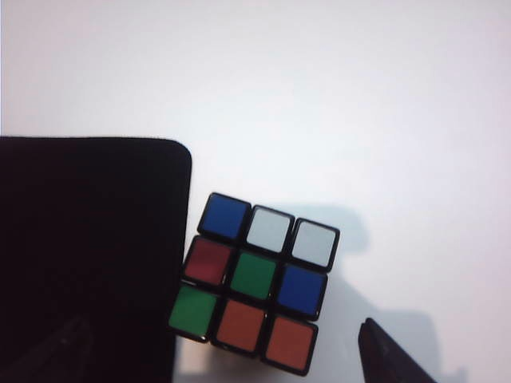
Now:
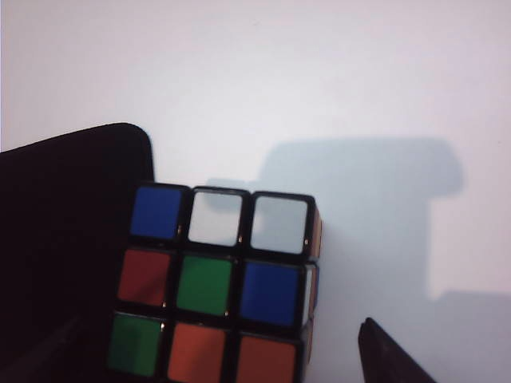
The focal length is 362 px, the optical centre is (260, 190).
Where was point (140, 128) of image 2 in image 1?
[186, 148]
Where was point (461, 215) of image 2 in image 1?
[422, 270]
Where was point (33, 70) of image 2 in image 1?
[100, 77]
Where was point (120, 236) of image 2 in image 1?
[153, 232]
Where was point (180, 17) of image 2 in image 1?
[235, 71]
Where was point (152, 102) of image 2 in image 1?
[201, 130]
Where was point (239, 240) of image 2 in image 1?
[284, 249]
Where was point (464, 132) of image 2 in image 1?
[433, 210]
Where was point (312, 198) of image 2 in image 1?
[338, 230]
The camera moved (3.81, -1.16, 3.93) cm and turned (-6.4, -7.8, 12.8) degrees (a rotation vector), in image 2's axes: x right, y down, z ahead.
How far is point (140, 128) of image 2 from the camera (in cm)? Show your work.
Match in image 1: (186, 148)
Lens distortion: small
Corrected for the turn = (186, 148) rotated by (6.4, 7.8, -12.8) degrees = (223, 120)
Parallax in x = 223 - 140 = 83 px
Pixels from centre = 223 - 260 = -37 px
Depth = (focal length · move right - pixels from centre · move ahead) / parallax = (362 · 3.81 - (-37) · 3.93) / 83 = (1379.22 - (-145.41)) / 83 = 1524.63 / 83 = 18.4 cm
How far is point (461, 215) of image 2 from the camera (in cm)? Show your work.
Match in image 1: (422, 270)
Lens distortion: small
Corrected for the turn = (422, 270) rotated by (6.4, 7.8, -12.8) degrees = (493, 188)
Parallax in x = 493 - 461 = 32 px
Pixels from centre = 493 - 260 = 233 px
Depth = (focal length · move right - pixels from centre · move ahead) / parallax = (362 · 3.81 - 233 · 3.93) / 32 = (1379.22 - 915.69) / 32 = 463.53 / 32 = 14.5 cm
